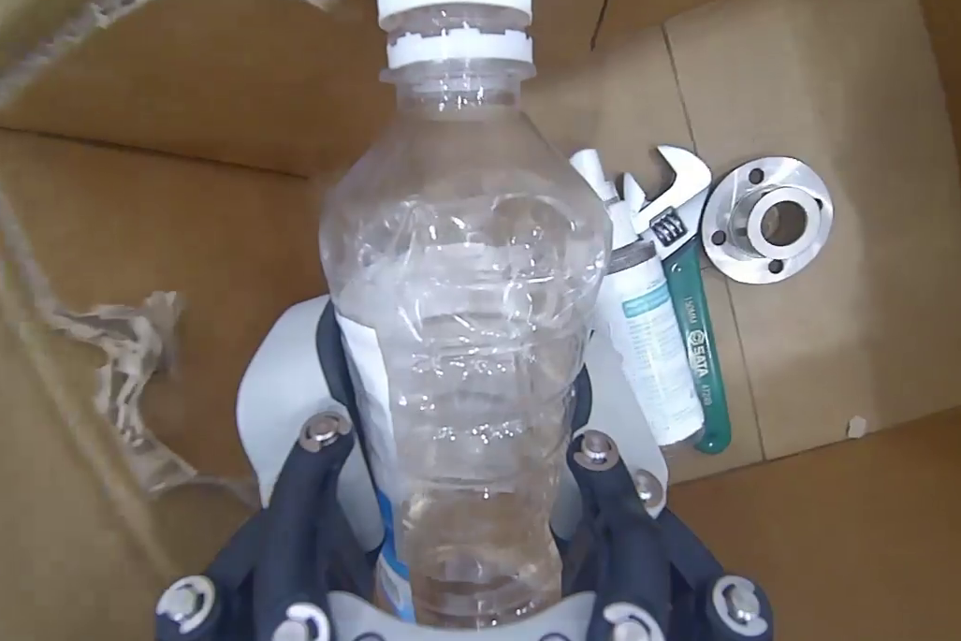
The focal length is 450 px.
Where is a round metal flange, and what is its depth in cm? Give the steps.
Location: (768, 217)
Endpoints: (710, 257), (823, 182)
Size in pixels = sqrt((823 - 710)**2 + (257 - 182)**2) = 136 px
Physical size ~ 6.0 cm
Depth = focal length * physical size / size in pixels = 450 * 6.0 / 136 = 19.9 cm
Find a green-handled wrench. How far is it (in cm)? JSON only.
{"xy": [668, 217], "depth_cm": 20.8}
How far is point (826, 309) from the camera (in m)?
0.22
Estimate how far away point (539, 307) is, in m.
0.09
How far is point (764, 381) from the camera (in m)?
0.23
